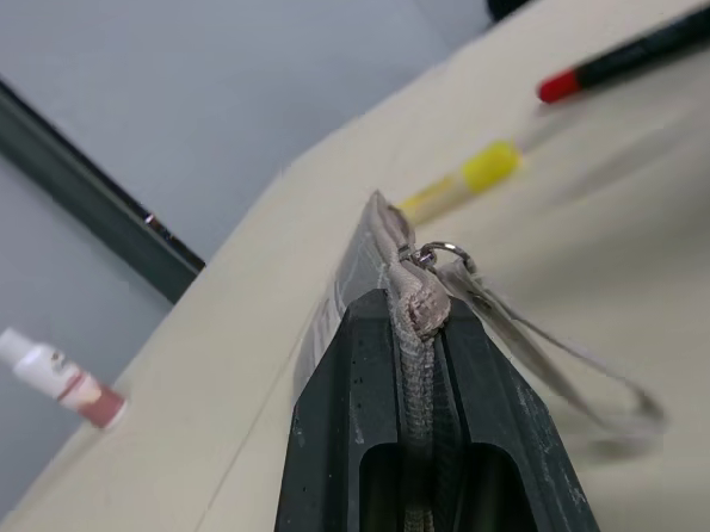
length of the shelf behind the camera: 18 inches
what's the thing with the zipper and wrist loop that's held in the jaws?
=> a zippered pouch
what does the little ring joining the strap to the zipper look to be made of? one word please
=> metal
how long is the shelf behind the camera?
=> 18 inches
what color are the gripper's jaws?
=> black
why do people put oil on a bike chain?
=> oil cuts down friction and helps keep the chain from wearing out or rusting.
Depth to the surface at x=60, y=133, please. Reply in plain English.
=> I'd estimate 806 mm.
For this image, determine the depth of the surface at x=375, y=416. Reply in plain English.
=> About 61 mm.
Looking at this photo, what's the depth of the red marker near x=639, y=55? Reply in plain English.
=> Roughly 292 mm.
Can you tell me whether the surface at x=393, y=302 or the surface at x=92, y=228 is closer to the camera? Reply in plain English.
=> Closer: the surface at x=393, y=302
